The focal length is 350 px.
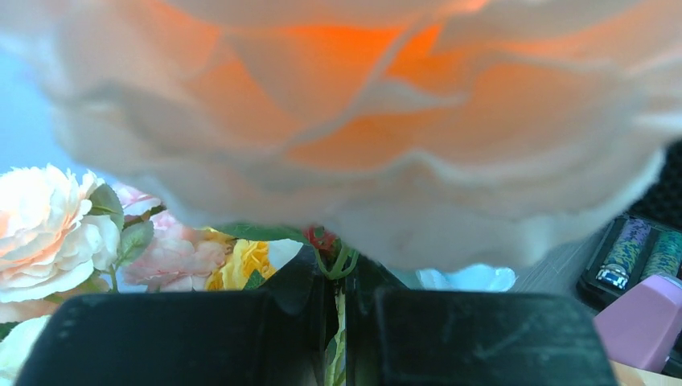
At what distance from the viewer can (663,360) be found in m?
0.424

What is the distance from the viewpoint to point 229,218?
69 mm

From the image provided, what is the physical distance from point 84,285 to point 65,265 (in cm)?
1.9

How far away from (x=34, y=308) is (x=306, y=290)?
6.30 inches

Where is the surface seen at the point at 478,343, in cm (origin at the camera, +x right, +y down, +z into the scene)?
(1.2, 1.4, 3.1)

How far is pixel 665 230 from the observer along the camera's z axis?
24.55 inches

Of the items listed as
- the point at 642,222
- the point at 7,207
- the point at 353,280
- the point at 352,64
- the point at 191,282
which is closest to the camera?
the point at 352,64

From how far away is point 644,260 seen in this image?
58.4 centimetres

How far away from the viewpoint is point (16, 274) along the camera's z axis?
0.153 metres

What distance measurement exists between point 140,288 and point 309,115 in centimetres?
21.0

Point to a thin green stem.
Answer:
(338, 322)

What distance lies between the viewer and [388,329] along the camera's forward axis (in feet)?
0.120

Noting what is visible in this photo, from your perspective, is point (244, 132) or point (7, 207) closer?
point (244, 132)

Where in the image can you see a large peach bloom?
(362, 121)

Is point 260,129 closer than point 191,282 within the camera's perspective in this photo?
Yes

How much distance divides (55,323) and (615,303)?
54.9 cm

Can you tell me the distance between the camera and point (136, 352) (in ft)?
0.101

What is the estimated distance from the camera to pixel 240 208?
0.224 feet

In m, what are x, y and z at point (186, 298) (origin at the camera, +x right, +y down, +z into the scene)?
(-0.015, 0.010, 0.034)
